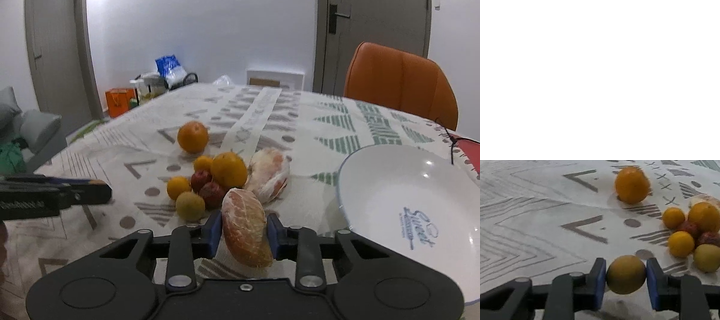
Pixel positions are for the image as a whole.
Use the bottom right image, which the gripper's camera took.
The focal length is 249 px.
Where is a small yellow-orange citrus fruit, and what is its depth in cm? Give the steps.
Position in the image: (626, 274)
Edges: (626, 255), (626, 294)
Size in pixels = 294 − 255 = 39 px
Real size ≈ 2.2 cm
Distance from the camera = focal length × real size / size in pixels = 249 × 2.2 / 39 = 14.0 cm
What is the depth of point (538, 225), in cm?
21.4
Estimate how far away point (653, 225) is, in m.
0.26
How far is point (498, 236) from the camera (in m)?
0.19
